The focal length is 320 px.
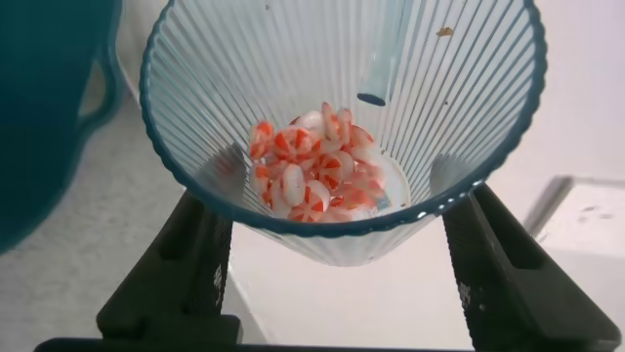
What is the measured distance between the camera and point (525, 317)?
0.219 ft

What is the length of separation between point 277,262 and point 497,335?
0.43 m

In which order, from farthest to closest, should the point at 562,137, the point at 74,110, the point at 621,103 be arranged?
1. the point at 562,137
2. the point at 621,103
3. the point at 74,110

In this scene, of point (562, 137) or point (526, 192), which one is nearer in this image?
point (562, 137)

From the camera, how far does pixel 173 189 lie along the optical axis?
37.6cm

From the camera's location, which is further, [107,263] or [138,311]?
[107,263]

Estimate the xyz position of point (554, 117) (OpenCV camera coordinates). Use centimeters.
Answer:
(18.3, -4.6, 23.5)

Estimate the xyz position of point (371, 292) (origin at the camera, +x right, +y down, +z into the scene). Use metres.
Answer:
(0.092, 0.169, 0.473)

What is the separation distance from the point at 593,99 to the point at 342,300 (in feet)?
1.37

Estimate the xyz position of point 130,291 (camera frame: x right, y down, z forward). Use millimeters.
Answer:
(-40, 25, 70)

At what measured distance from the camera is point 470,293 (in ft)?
0.30

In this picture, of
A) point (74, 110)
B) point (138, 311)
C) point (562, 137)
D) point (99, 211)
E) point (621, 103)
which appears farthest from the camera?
point (99, 211)

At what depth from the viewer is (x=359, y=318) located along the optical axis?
0.55 m

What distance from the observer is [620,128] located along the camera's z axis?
0.23m

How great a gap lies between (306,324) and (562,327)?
629 mm

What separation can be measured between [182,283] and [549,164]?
29.8 cm

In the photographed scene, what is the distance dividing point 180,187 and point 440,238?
313mm

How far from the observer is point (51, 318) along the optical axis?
24.5 cm

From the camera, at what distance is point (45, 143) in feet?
0.54

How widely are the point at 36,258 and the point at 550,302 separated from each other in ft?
0.99

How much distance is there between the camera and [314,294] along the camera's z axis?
0.53 meters

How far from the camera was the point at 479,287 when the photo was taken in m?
0.09

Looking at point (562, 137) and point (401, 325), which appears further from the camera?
point (401, 325)
